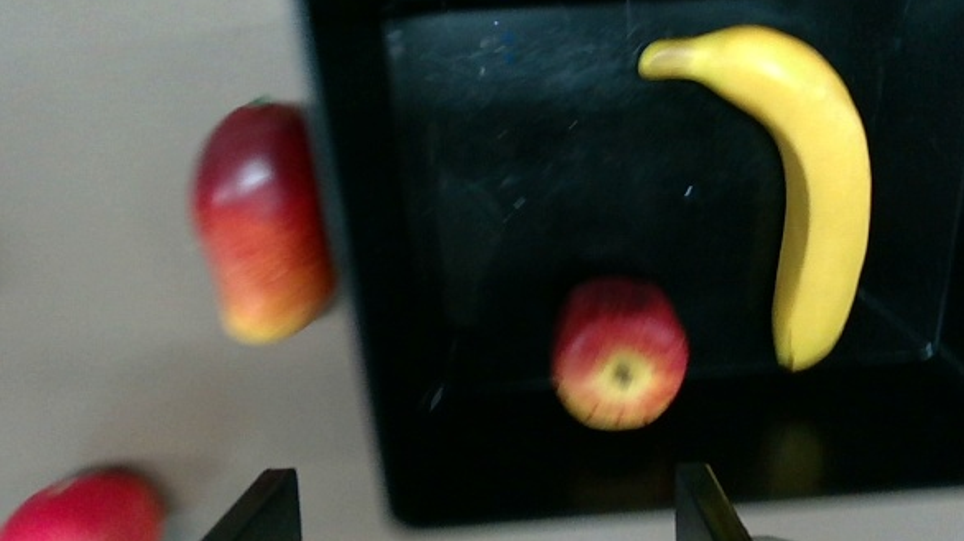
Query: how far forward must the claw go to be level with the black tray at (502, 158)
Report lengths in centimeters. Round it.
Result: 18
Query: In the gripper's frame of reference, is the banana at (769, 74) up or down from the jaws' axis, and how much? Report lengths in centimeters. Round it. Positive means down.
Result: -13
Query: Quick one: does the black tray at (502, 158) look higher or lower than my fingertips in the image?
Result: higher
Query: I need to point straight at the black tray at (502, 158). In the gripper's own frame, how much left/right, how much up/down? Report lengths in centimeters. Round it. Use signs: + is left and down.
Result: [1, -9]
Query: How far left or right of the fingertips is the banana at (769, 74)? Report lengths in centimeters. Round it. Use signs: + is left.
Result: -12
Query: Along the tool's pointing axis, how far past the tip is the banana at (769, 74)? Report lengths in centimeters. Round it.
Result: 13
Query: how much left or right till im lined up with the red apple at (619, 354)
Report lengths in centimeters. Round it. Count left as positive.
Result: -5
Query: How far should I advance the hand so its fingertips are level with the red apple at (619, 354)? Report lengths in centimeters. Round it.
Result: 14
